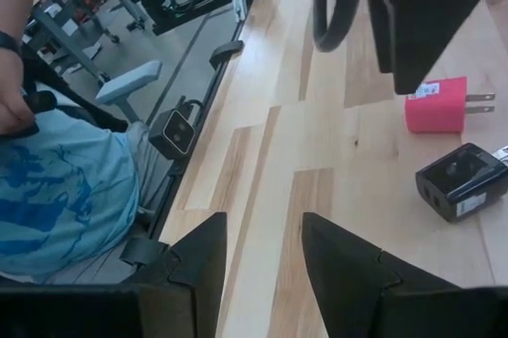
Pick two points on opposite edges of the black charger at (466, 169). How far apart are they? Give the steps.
Actual span ≈ 3.9 cm
Opposite edges: (455, 150), (487, 205)
Span in pixels = √((487 - 455)² + (205 - 150)²) = 64 px
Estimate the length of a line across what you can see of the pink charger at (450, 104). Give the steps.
Actual span ≈ 4.0 cm
Opposite edges: (450, 79), (450, 131)
Span in pixels = 131 - 79 = 52 px
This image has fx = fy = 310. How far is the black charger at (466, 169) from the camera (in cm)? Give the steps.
Distance from the camera = focal length × actual span / span in pixels = 310 × 3.9 / 64 = 18.9 cm
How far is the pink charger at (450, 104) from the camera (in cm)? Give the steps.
Distance from the camera = focal length × actual span / span in pixels = 310 × 4.0 / 52 = 23.8 cm
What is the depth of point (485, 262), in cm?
18.1
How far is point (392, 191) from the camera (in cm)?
23.4
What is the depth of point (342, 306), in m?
0.075
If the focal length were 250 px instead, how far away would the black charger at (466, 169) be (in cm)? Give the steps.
Distance from the camera = focal length × actual span / span in pixels = 250 × 3.9 / 64 = 15.2 cm
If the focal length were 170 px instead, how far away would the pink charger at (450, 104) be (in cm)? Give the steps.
Distance from the camera = focal length × actual span / span in pixels = 170 × 4.0 / 52 = 13.1 cm
